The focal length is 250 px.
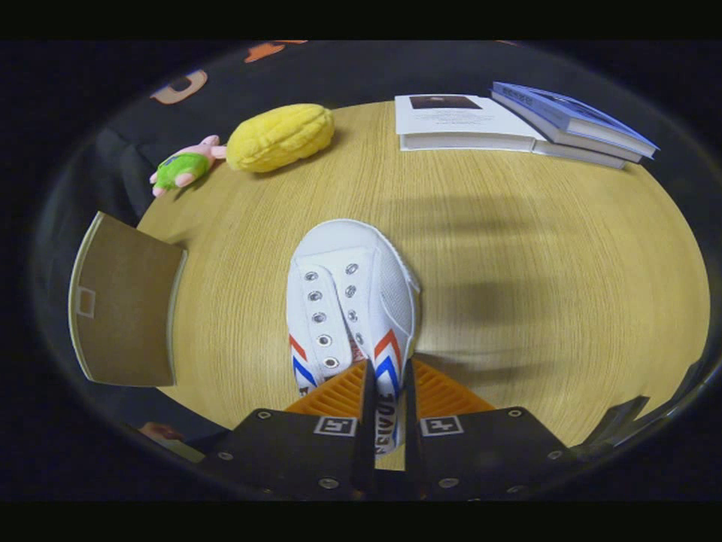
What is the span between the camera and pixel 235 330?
217 mm

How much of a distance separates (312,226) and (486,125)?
24.6 centimetres

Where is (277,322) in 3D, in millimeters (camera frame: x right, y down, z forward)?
(-76, 52, 209)

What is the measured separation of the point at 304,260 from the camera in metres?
0.164

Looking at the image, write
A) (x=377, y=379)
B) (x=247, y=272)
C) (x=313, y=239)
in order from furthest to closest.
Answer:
1. (x=247, y=272)
2. (x=313, y=239)
3. (x=377, y=379)

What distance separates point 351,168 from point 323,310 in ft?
0.650

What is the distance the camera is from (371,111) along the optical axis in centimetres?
32.2

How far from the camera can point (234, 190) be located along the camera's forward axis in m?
0.321

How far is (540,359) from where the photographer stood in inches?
5.34

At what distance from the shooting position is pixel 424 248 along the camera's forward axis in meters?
0.199

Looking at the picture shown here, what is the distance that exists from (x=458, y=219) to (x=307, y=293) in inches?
5.70

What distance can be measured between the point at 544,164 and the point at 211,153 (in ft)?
1.838

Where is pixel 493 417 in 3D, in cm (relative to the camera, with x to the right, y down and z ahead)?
(4.5, 6.0, 6.3)

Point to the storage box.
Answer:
[125,305]

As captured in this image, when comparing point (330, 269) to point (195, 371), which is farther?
point (195, 371)

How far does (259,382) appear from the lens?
0.612 feet

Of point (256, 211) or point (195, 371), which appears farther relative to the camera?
point (256, 211)

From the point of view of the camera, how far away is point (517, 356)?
143mm
